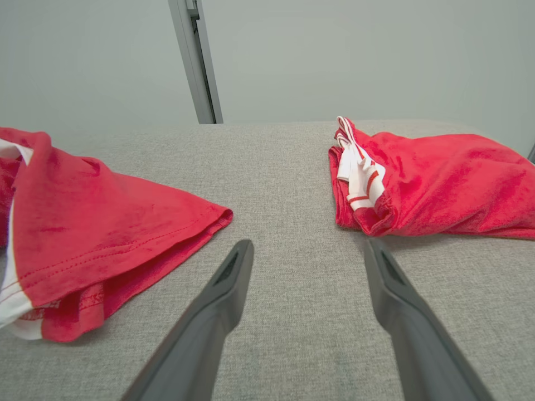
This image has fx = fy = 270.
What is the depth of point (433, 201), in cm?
19.2
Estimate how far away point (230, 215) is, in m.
0.219
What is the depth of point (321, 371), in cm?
13.6
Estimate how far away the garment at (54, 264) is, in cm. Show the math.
Actual span ~ 12.4 cm
Edge pixels: (24, 338), (98, 160)
Span in the image = sqrt((98 - 24)**2 + (338 - 160)**2) = 193 px
Distance = focal length * actual span / span in the image = 270 * 12.4 / 193 = 17.3 cm
